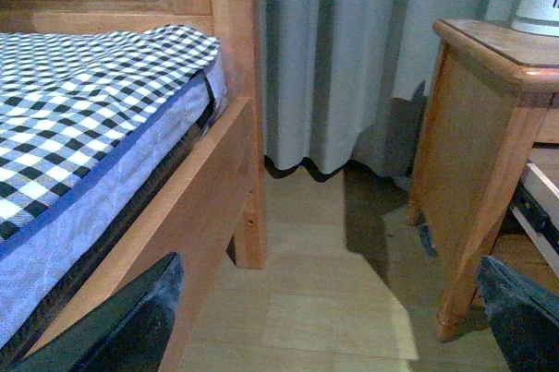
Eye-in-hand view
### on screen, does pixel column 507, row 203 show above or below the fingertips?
Above.

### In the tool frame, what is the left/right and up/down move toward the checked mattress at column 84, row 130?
6.3 in left / 1.0 in down.

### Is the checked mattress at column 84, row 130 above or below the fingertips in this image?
Above.

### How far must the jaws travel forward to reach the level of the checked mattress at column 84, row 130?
6.7 in forward.

